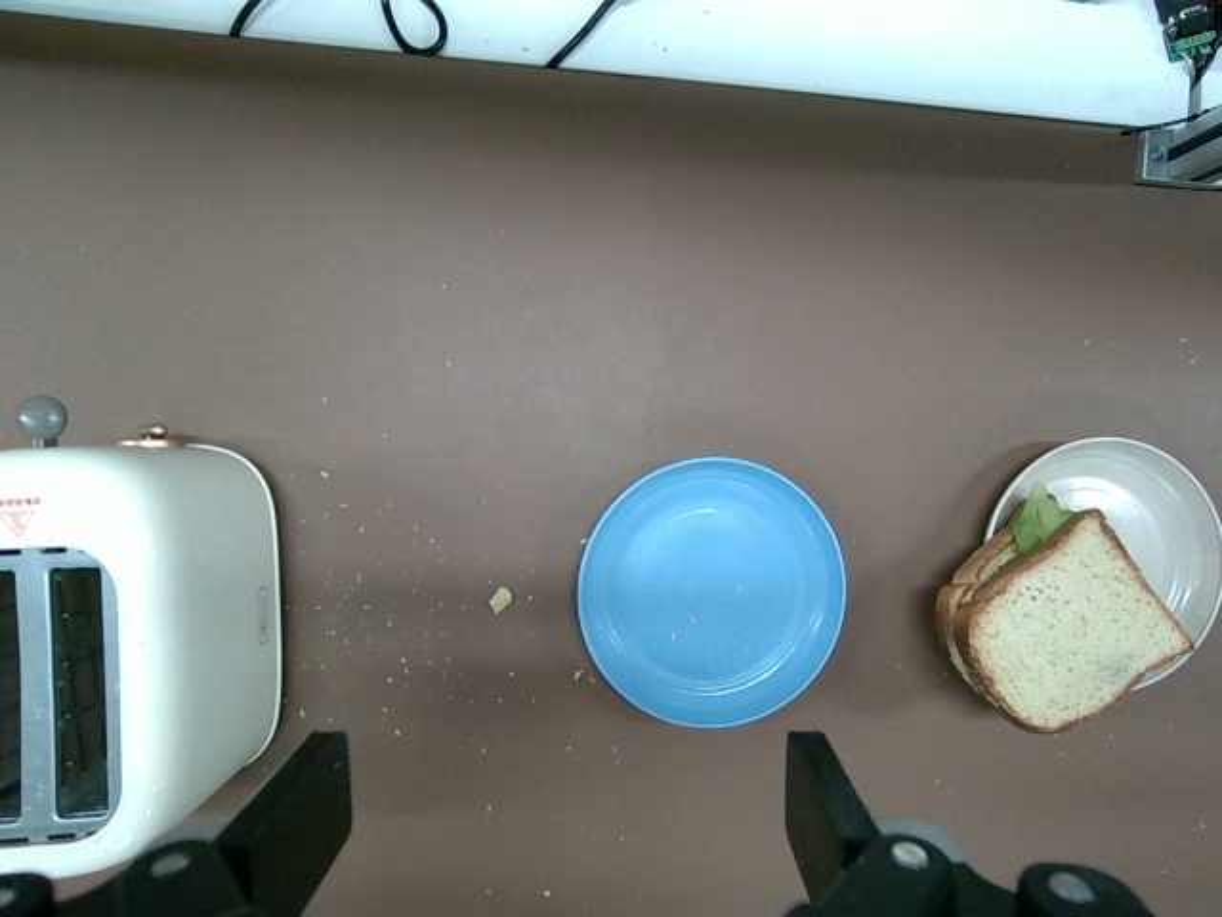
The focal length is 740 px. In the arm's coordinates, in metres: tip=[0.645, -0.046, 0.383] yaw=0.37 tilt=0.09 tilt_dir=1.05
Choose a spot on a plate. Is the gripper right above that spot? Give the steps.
Plate: pixel (711, 581)
Where the gripper would land: (570, 533)
Gap right in the image ≈ 0.104 m
Gap up in the image ≈ -0.039 m
Image right, in the arm's axes = (cos(yaw), sin(yaw)) = (cos(0.37), sin(0.37)) = (0.932, 0.362)
Image up, in the arm's axes = (-sin(yaw), cos(yaw)) = (-0.362, 0.932)
Move = gap right × image right + gap up × image up = 0.104 × (0.932, 0.362) + (-0.039) × (-0.362, 0.932) = (0.111, 0.001) m
Goal = tip + move = (0.645, -0.046) + (0.111, 0.001) = (0.756, -0.045) m
Distance to move = √(0.111² + 0.001²) = 0.111 m
Lined up (within 0.02 m)? 0.111 ≥ 0.02, so no
